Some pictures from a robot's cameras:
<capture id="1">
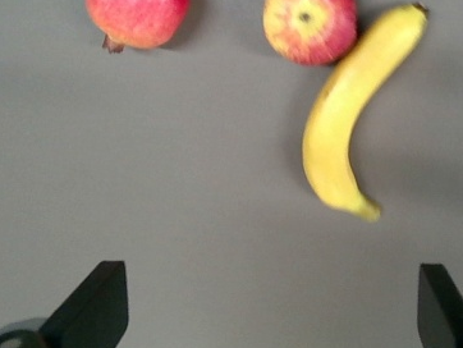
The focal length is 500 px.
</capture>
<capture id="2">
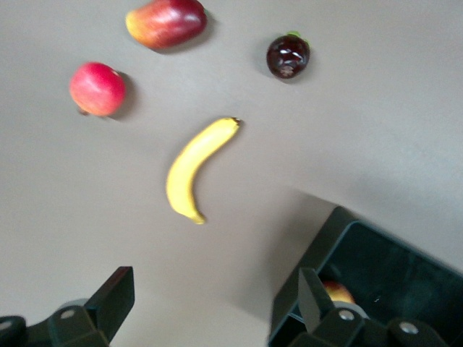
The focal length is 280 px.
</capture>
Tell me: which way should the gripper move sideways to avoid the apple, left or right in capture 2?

Right.

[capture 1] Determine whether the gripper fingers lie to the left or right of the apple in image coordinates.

Left.

